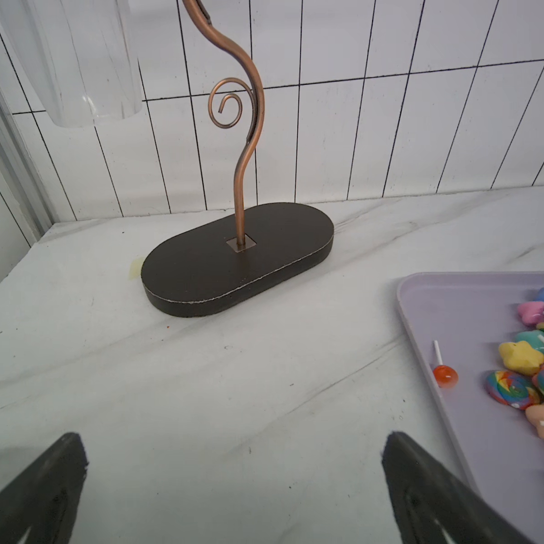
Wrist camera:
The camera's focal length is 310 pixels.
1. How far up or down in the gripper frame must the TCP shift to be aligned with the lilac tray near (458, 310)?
Down 47 mm
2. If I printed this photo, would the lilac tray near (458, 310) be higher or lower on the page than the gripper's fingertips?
Higher
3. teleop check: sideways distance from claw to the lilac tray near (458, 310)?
Right 183 mm
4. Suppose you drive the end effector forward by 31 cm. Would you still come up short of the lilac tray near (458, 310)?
No
